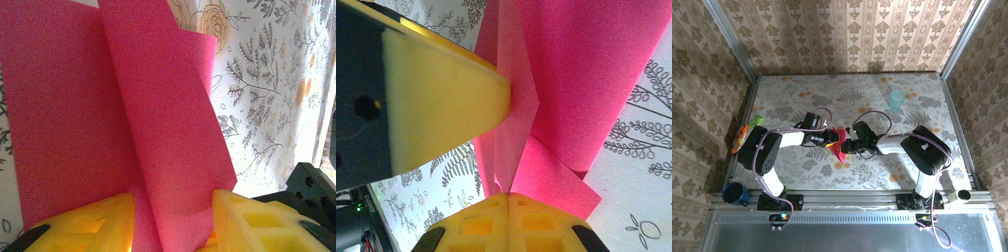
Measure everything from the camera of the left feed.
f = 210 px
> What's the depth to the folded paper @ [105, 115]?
0.078 m
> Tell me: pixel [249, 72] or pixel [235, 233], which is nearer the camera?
pixel [235, 233]
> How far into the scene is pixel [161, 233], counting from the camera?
0.104 m
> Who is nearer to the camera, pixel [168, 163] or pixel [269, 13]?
pixel [168, 163]
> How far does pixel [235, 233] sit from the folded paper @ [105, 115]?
0.060 m
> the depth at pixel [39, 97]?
0.062 m
